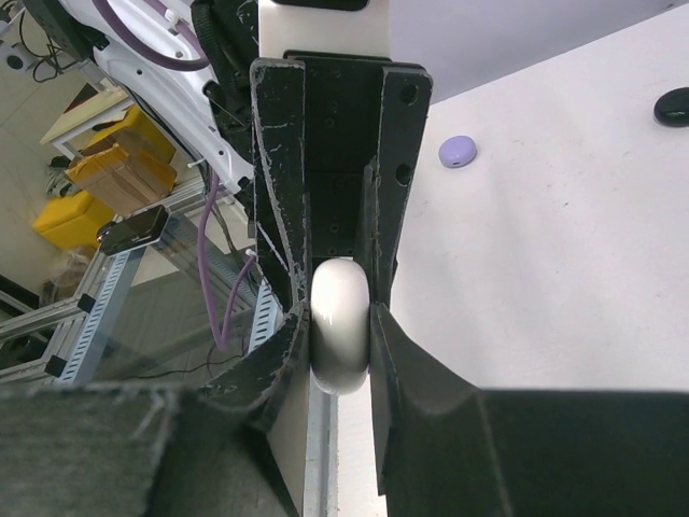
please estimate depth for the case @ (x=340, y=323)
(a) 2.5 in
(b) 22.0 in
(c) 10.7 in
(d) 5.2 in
d
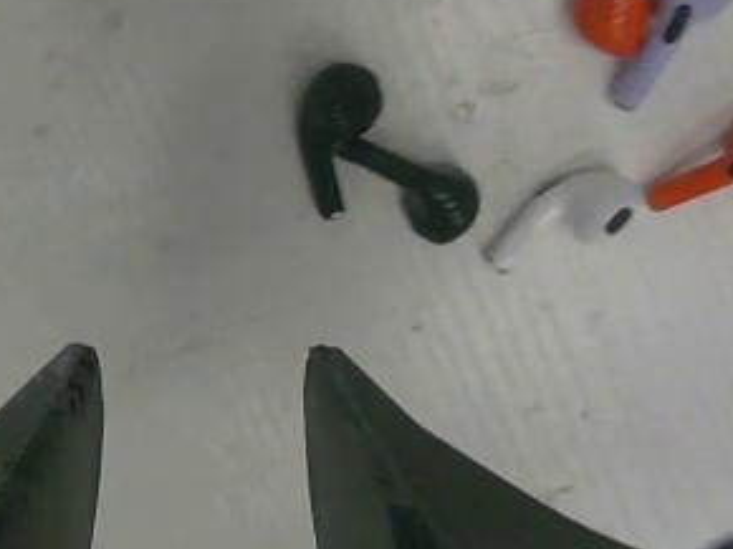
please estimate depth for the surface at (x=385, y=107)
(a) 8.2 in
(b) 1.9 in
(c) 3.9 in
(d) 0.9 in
a
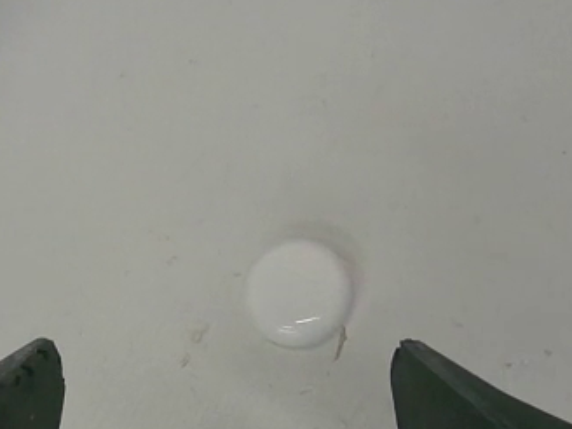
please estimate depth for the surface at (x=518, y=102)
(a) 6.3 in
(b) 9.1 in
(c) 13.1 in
c
